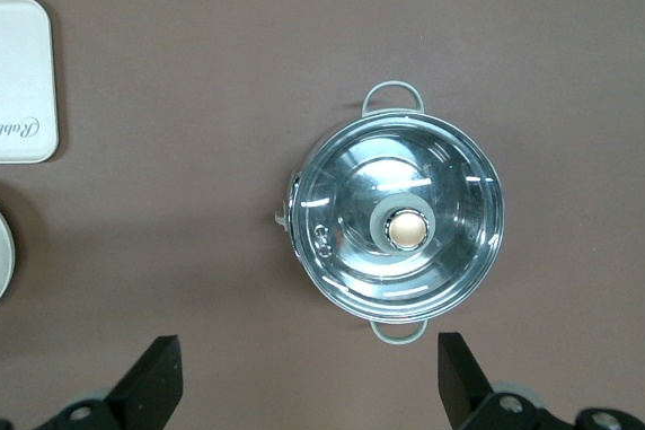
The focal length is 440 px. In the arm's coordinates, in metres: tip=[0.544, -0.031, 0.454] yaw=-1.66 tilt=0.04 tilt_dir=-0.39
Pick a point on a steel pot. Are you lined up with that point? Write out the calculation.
Steel pot: at (392, 219)
Going straight down, the gripper lands at: (323, 206)
Error right in the image ≈ 0.072 m
Error up in the image ≈ -0.001 m
Image right, in the arm's axes = (cos(yaw), sin(yaw)) = (cos(-1.66), sin(-1.66)) = (-0.089, -0.996)
Image up, in the arm's axes = (-sin(yaw), cos(yaw)) = (0.996, -0.089)
Move = error right · image right + error up · image up = 0.072 · (-0.089, -0.996) + (-0.001) · (0.996, -0.089) = (-0.007, -0.072) m
Goal = tip + move = (0.544, -0.031) + (-0.007, -0.072) = (0.537, -0.103) m
Length of the move = √((-0.007)² + (-0.072)²) = 0.072 m
Lined up (within 0.02 m)? 0.072 ≥ 0.02, so no
